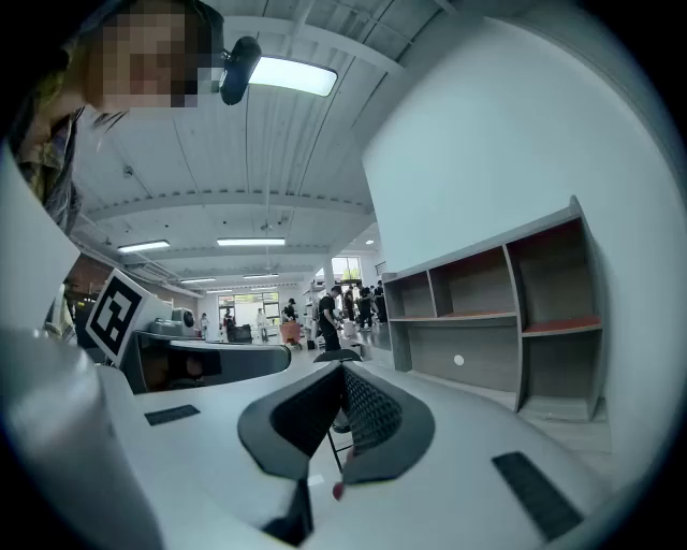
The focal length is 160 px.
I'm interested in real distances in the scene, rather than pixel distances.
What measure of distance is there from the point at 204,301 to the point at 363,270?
494.5cm

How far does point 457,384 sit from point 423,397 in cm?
84.2

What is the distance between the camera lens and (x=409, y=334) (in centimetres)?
90.2

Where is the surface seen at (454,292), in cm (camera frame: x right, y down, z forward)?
(50.2, 6.6, 65.3)

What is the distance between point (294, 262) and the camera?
4.605 metres

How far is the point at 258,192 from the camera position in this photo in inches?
79.78

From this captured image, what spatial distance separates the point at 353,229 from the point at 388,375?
345.8cm

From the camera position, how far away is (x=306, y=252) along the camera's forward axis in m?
4.093

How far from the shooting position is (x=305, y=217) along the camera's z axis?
2.828 meters

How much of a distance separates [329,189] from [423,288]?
84.01 inches

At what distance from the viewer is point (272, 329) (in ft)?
14.349

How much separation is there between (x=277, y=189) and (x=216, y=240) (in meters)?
2.024

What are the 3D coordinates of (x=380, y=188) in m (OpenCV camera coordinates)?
(0.262, -0.649, 1.070)

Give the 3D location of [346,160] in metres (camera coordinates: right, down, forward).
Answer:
(0.024, -1.479, 1.776)

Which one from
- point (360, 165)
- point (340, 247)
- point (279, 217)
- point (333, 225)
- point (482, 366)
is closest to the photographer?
point (482, 366)

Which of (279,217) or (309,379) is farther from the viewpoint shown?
(279,217)

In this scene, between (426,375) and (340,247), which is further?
(340,247)

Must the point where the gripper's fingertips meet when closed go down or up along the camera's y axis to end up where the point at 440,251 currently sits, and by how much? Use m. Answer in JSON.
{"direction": "up", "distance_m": 0.179}

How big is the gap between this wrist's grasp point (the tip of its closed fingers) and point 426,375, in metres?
0.934

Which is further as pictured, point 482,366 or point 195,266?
point 195,266

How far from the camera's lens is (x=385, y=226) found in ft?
3.441

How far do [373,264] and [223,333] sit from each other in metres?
4.695

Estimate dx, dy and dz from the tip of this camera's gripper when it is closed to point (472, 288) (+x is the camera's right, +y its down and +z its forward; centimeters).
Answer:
(54.5, -1.1, 46.7)

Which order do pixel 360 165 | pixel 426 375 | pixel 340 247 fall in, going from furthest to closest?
pixel 340 247, pixel 360 165, pixel 426 375

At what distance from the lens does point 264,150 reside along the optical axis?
140.9 cm

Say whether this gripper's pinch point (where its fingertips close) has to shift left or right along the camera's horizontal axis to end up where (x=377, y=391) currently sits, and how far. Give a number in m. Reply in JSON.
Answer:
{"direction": "right", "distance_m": 0.024}

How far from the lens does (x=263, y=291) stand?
452.2cm
